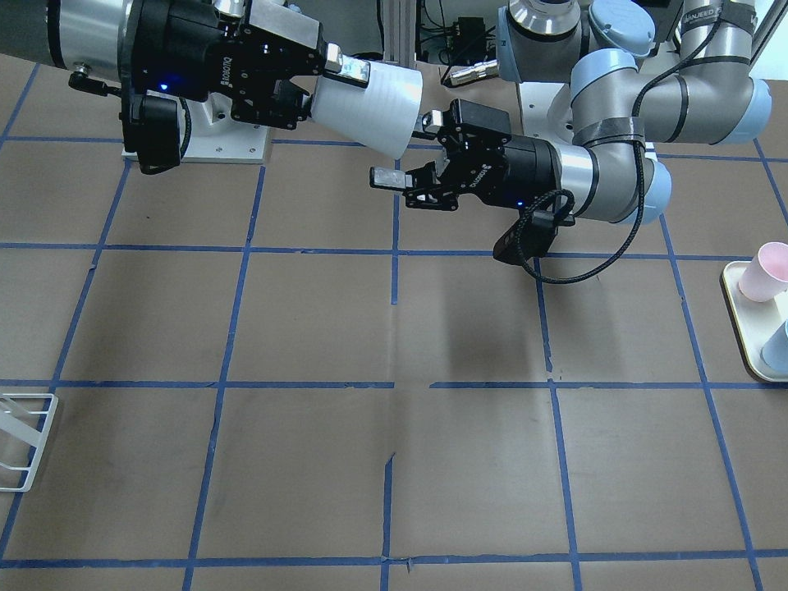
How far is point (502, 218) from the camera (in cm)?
101.6
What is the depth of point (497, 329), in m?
0.905
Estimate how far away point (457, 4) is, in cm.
237.3
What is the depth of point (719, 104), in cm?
63.5
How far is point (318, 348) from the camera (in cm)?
87.4
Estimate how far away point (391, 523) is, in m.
0.756
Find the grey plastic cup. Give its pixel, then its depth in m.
(382, 117), 0.492 m
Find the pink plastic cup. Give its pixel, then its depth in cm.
(776, 267), 93.8 cm
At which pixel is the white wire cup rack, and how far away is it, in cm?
(29, 416), 79.7 cm
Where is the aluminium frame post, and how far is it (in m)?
(399, 16), 1.090 m
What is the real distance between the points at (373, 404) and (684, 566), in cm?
46.8
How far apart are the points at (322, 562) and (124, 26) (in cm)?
62.1
